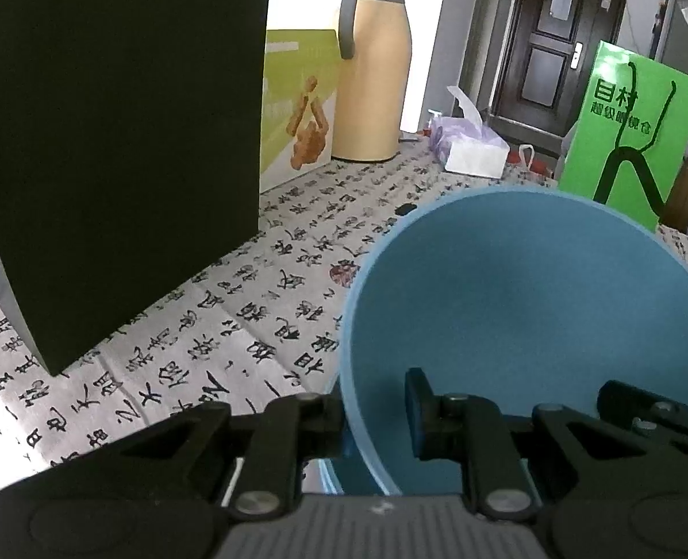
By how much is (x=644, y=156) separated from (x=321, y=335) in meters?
0.55

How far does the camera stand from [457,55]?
3122 mm

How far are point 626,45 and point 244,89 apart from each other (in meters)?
5.12

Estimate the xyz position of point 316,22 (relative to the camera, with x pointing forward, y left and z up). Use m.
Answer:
(2.941, 0.258, 2.010)

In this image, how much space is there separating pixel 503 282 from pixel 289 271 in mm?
255

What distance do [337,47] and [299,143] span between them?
15.3 cm

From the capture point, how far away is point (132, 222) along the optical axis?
0.996ft

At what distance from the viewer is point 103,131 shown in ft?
0.81

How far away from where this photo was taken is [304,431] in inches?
3.89

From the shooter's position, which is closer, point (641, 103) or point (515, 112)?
point (641, 103)

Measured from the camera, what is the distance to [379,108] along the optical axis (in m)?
0.63

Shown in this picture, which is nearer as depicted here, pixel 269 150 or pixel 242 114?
pixel 242 114

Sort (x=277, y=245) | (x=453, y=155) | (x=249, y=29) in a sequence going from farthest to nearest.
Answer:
(x=453, y=155), (x=277, y=245), (x=249, y=29)

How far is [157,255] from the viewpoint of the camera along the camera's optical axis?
343 mm

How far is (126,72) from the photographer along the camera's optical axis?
0.796 ft

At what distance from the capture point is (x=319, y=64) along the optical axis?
21.02 inches

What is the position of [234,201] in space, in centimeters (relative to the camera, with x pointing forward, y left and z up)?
(40.7, 10.8, 7.5)

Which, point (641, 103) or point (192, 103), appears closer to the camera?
point (192, 103)

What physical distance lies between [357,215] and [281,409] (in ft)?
1.45

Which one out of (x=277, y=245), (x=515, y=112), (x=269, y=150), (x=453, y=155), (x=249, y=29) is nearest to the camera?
(x=249, y=29)

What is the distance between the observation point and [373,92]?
1.995 ft

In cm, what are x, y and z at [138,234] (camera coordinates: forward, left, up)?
(31.5, 16.5, 3.5)

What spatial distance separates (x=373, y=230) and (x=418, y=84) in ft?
8.98
